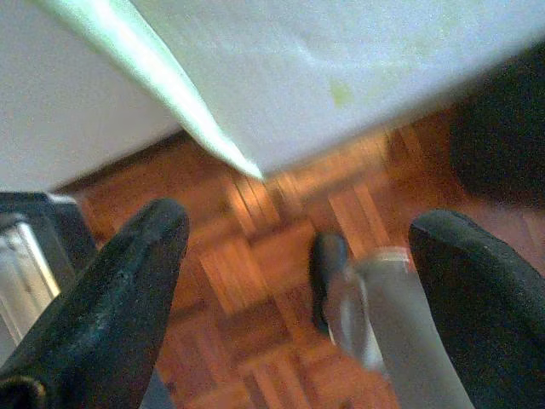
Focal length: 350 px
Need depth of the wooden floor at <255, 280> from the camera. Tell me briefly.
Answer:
From where the picture was taken, the wooden floor at <255, 280> is about 26.5 inches away.
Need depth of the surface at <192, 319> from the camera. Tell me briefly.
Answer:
From where the picture was taken, the surface at <192, 319> is about 26.5 inches away.
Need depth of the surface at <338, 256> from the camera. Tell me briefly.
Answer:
From where the picture was taken, the surface at <338, 256> is about 25.6 inches away.
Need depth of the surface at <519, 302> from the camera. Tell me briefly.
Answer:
From where the picture was taken, the surface at <519, 302> is about 2.4 inches away.
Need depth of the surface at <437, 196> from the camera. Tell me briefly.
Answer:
From where the picture was taken, the surface at <437, 196> is about 26.6 inches away.
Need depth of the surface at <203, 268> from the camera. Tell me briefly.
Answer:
From where the picture was taken, the surface at <203, 268> is about 26.4 inches away.
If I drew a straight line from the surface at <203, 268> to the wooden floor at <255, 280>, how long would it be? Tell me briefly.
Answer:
The surface at <203, 268> and the wooden floor at <255, 280> are 4.1 inches apart.
